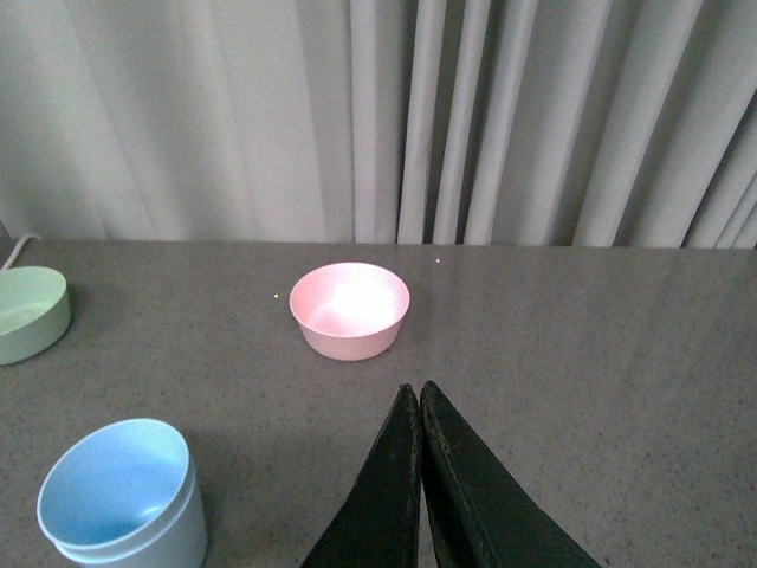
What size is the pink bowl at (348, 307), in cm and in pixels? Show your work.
Real size ~ 11.5 cm
Edge pixels: (292, 311), (406, 311)
Size in pixels = 406 - 292 = 114 px
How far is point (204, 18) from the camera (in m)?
0.496
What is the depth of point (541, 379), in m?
0.447
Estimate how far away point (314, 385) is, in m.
0.441
